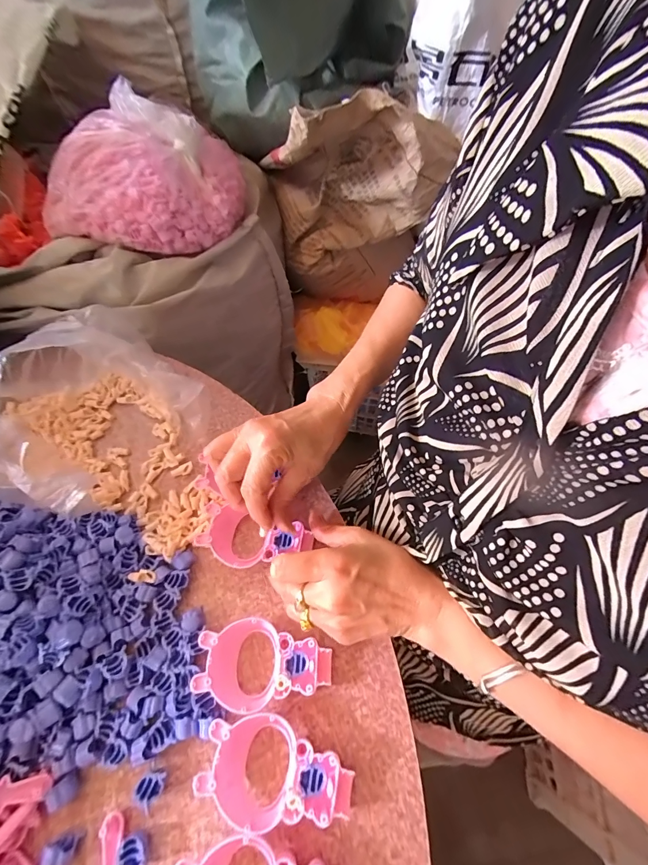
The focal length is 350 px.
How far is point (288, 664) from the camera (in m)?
0.27
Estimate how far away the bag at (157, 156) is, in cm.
53.6
